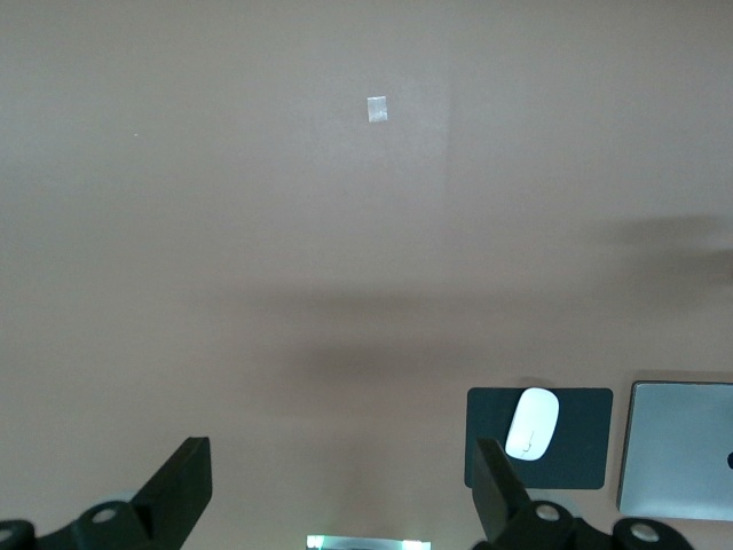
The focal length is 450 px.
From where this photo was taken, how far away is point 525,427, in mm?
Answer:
Roughly 627 millimeters
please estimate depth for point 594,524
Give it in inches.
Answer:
Roughly 26.5 inches
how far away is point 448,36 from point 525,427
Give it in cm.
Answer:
Roughly 53.3 centimeters
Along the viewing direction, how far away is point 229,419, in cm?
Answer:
Roughly 66.4 centimeters
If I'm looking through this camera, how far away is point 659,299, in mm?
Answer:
Roughly 601 millimeters
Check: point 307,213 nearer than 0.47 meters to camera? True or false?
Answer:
False
